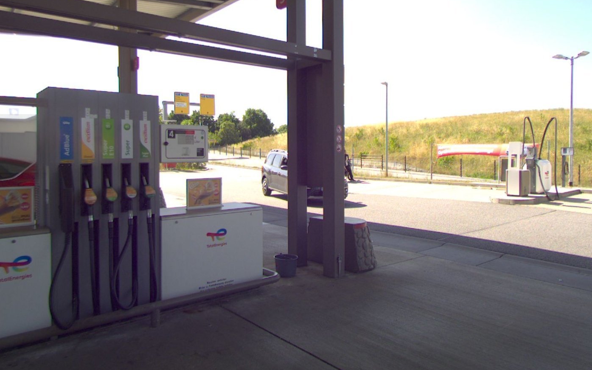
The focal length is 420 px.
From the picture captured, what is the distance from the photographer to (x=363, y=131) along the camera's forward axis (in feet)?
192

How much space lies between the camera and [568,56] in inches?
649

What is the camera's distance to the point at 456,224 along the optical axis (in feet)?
30.2

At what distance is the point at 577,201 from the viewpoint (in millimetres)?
13088

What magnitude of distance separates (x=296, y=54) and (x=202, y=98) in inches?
2260

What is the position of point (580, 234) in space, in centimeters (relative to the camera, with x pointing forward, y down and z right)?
(822, 89, 534)

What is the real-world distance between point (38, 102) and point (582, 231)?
11566 millimetres

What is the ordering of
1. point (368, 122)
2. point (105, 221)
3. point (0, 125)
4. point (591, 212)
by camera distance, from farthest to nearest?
1. point (368, 122)
2. point (591, 212)
3. point (105, 221)
4. point (0, 125)

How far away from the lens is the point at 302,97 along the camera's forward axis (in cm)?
569

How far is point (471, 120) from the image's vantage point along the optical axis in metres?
53.0

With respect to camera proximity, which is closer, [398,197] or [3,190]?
[3,190]

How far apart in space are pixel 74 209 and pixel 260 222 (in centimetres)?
630

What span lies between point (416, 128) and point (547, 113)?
1681cm

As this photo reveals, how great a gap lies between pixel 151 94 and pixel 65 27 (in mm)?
994

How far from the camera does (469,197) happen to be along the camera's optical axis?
47.3 feet

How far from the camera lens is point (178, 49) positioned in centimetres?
442

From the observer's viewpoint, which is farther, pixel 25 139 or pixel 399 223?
pixel 399 223

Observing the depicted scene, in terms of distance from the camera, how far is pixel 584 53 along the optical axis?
634 inches

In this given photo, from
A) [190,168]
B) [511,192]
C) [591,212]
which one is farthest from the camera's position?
[190,168]

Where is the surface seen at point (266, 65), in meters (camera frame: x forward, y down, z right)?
(5.38, -1.49, -0.39)

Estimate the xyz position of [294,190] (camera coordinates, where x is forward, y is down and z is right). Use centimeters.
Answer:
(578, 7, -2)

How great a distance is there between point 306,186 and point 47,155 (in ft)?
10.8

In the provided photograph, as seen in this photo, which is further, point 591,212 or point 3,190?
point 591,212
